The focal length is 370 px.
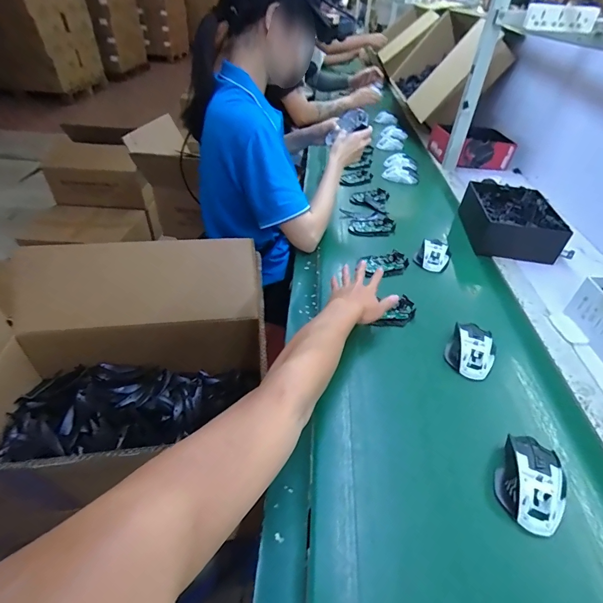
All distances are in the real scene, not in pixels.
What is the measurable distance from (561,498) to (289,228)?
611 mm

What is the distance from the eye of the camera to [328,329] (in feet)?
1.492

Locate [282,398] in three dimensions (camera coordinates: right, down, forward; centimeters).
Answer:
(-1.8, 9.2, 34.6)

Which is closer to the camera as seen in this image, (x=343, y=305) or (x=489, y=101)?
(x=343, y=305)

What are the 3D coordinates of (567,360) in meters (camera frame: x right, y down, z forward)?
(0.448, 0.100, 0.616)

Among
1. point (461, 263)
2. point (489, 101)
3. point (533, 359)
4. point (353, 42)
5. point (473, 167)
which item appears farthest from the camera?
point (353, 42)

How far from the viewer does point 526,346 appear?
2.081ft

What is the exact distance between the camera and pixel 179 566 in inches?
8.74

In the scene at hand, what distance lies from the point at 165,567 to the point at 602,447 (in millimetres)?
574

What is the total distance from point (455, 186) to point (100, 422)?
113.6 cm

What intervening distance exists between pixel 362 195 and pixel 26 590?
101.0cm

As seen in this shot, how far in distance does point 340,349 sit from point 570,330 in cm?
50.0

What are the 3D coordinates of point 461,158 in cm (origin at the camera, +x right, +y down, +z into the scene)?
(55.0, -49.3, 126.0)

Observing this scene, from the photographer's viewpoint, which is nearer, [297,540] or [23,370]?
[297,540]

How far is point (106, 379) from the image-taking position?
81.1cm

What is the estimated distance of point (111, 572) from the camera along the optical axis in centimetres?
19.7

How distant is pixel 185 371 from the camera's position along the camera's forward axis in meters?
0.921

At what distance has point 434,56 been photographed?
173.4 cm

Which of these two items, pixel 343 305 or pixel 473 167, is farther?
pixel 473 167

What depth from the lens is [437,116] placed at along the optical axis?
4.448ft

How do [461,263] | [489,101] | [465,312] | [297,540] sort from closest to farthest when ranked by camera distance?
[297,540] < [465,312] < [461,263] < [489,101]

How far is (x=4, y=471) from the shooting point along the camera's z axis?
0.360m

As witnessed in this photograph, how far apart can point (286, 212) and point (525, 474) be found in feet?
1.940
